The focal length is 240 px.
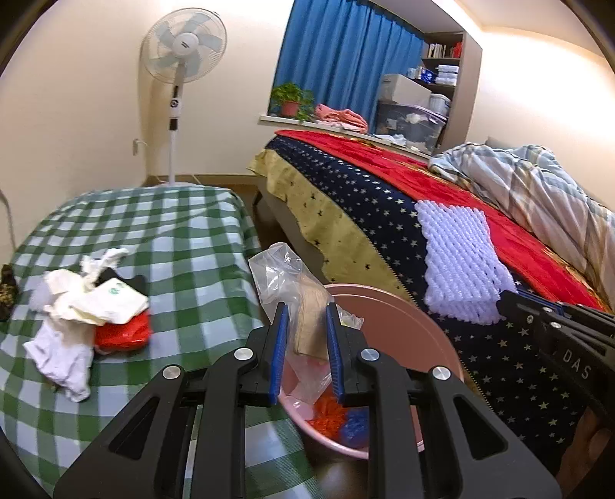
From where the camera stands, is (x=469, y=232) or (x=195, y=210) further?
(x=195, y=210)

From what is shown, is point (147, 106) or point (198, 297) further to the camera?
point (147, 106)

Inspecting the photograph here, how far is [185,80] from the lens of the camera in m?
0.86

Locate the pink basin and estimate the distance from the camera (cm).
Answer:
(388, 303), 33.7 cm

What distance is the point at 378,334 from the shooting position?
0.35 m

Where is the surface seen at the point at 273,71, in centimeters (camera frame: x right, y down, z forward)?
(-21.7, -113.8, 117.1)

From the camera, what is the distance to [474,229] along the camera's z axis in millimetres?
184

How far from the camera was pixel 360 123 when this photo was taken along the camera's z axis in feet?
5.29

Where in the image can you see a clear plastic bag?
[282,278]

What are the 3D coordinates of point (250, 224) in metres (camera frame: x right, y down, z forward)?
(-0.142, -0.065, 0.568)

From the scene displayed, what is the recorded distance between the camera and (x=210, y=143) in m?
1.29

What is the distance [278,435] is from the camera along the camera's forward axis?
136mm

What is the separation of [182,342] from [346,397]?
185 mm

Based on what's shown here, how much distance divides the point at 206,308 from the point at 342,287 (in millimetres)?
187

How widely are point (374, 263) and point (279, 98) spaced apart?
1.59 m

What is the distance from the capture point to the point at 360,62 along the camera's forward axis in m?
1.79

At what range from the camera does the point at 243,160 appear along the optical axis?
144.8cm

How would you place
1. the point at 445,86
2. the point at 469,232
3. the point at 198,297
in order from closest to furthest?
the point at 469,232
the point at 198,297
the point at 445,86

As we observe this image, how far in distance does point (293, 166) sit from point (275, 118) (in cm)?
88.1
